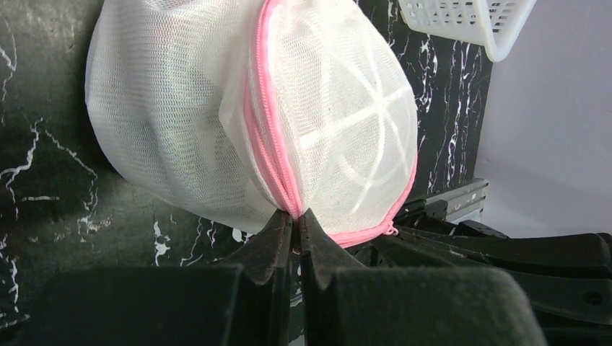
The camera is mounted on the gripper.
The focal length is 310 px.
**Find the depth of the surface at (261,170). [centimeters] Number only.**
12

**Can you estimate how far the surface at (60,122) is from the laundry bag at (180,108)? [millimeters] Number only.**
92

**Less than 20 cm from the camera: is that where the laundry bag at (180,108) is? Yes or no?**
Yes

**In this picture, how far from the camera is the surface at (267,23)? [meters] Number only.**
0.12

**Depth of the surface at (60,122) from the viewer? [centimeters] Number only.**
17

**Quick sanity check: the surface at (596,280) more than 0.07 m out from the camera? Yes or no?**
Yes

